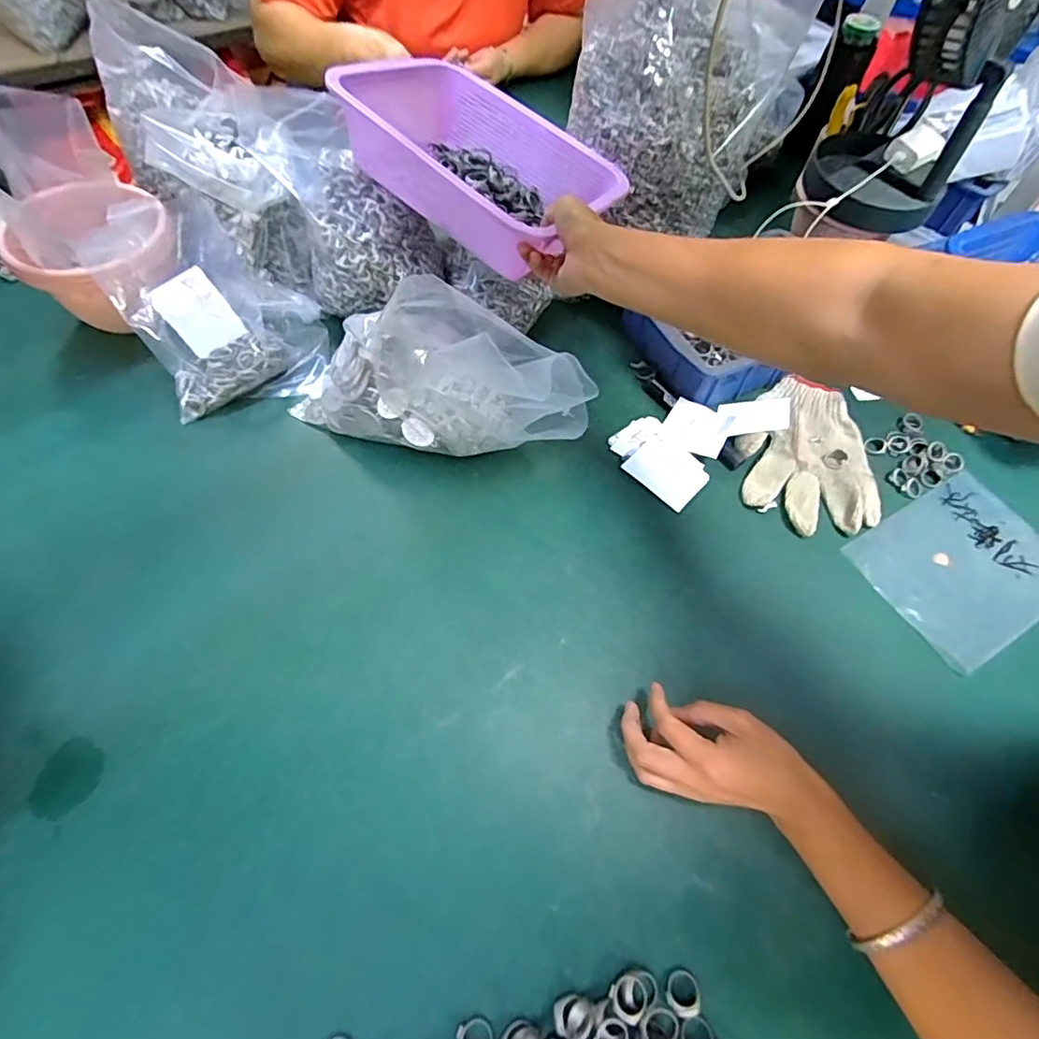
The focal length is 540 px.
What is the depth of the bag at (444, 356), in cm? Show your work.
Edge pixels: (307, 392), (598, 392)
True size ≈ 27.9 cm
Size in the image = 598 - 307 = 291 px
Distance = focal length * true size / size in the image = 540 * 27.9 / 291 = 51.8 cm
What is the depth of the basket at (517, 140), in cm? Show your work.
Edge pixels: (327, 87), (562, 243)
True size ≈ 29.0 cm
Size in the image = sqrt((562 - 327)^2 + (243 - 87)^2) = 282 px
Distance = focal length * true size / size in the image = 540 * 29.0 / 282 = 55.5 cm
